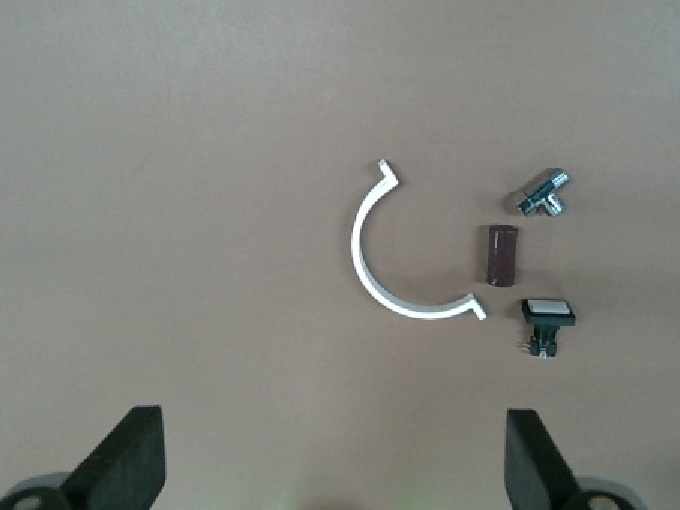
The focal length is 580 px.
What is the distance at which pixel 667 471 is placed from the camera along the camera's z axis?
0.674 m

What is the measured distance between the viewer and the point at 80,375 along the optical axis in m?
0.716

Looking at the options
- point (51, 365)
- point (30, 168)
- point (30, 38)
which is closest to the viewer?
point (30, 38)

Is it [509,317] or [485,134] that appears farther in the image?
[509,317]

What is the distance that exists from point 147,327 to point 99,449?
58.5 cm

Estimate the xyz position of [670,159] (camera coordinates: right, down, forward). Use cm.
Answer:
(34.2, -9.8, 57.7)

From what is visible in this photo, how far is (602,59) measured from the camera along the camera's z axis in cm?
55.7

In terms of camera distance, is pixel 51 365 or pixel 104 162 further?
pixel 51 365

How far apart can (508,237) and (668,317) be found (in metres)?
0.209

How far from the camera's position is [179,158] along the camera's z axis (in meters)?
0.631

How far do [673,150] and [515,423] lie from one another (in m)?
0.549

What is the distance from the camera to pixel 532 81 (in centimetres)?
57.1

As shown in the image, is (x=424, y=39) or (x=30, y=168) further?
(x=30, y=168)

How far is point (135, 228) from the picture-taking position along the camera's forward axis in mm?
658

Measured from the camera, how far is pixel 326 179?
2.035 ft

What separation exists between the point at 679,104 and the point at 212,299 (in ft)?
1.770

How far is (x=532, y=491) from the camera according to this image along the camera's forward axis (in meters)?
0.129

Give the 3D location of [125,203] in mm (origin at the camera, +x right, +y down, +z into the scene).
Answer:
(-236, -58, 651)

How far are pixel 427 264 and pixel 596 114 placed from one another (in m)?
0.235

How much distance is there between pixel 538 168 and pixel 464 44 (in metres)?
0.149

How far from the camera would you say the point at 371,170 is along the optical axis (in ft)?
2.010

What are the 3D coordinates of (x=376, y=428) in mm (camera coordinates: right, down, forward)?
(43, 204, 696)

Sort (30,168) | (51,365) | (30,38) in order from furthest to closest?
(51,365)
(30,168)
(30,38)
